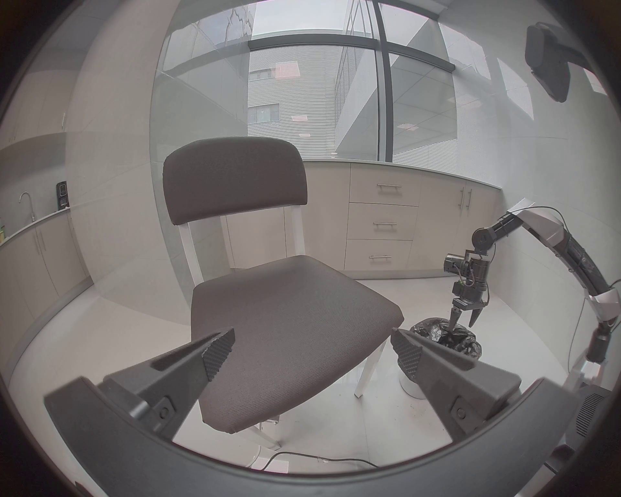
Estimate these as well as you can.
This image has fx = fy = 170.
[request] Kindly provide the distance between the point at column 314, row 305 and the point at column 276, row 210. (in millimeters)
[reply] 761 mm
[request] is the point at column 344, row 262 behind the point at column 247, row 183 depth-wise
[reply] yes
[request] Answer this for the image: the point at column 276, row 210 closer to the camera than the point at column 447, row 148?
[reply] yes
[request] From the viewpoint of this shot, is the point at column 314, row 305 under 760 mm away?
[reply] yes
